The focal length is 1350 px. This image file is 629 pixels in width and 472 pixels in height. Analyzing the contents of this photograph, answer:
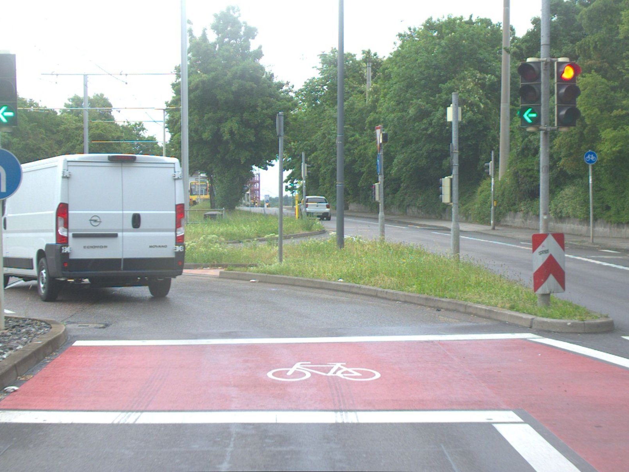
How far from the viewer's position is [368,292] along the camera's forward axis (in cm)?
2120

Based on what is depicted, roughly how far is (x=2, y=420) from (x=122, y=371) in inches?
115

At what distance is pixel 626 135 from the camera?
43089 mm

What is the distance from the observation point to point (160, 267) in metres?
20.0

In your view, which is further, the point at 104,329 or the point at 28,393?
the point at 104,329

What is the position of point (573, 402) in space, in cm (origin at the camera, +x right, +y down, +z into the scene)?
(201, 129, 1050)

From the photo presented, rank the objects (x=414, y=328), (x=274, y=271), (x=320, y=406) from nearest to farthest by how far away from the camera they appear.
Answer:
(x=320, y=406) → (x=414, y=328) → (x=274, y=271)

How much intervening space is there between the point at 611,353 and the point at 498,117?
195ft

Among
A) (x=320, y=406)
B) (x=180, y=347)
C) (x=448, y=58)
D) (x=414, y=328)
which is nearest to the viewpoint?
(x=320, y=406)

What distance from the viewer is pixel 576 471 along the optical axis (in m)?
7.82

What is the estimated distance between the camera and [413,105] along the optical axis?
75.6 metres

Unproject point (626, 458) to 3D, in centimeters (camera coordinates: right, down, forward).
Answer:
(189, 134, 821)

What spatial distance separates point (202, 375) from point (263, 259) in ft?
55.3

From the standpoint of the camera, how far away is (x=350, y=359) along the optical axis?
43.0 ft

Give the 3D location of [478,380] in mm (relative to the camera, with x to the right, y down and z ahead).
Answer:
(1408, 1231, 11585)

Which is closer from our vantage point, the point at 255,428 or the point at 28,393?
the point at 255,428

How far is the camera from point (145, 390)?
10.9 metres

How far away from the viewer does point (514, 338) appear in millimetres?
14936

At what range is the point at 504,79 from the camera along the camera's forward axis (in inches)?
2876

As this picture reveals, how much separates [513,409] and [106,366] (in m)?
4.16

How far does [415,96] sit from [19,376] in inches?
2588

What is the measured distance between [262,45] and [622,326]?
194 ft

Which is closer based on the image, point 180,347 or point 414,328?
point 180,347
